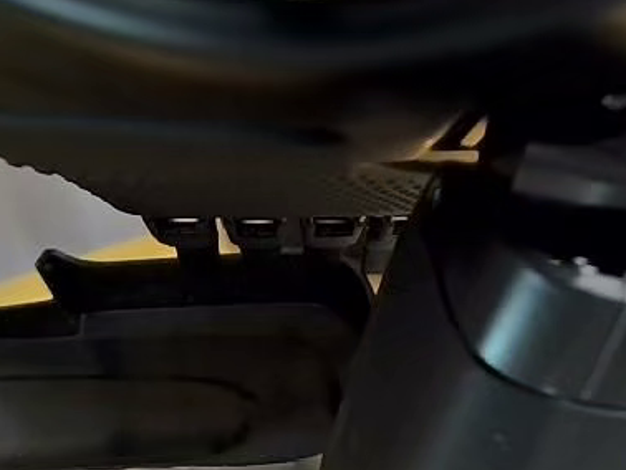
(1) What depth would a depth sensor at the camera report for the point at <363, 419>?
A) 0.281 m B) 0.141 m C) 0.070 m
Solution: C
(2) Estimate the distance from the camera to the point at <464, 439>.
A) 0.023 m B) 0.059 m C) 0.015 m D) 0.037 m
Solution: B
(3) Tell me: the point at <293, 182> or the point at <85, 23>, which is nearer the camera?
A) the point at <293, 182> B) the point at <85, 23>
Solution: B
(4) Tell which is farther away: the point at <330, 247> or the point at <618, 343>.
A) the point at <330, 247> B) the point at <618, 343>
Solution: A
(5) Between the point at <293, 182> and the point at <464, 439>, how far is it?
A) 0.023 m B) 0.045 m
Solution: B
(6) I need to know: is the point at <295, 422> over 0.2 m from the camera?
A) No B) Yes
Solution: A
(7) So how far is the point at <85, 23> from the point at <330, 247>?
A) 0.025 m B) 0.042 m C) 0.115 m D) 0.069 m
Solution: C
